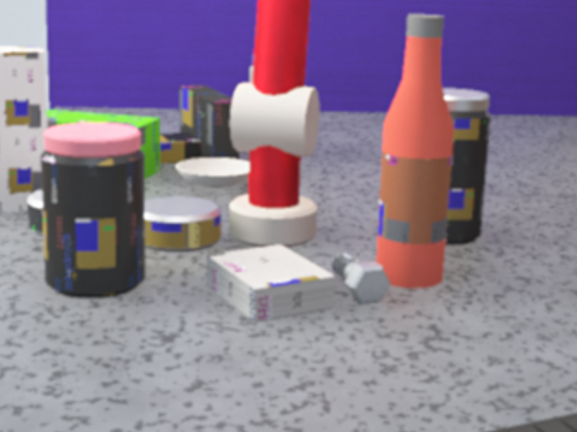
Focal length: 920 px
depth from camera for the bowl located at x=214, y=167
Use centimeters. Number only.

118.3

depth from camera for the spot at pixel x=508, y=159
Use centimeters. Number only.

134.8

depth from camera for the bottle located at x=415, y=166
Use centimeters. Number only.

76.8

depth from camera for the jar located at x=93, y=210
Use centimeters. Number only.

72.6

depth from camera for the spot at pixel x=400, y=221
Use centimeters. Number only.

78.4

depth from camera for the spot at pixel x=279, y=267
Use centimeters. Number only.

75.2

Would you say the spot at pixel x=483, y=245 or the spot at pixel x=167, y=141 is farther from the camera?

spot at pixel x=167, y=141

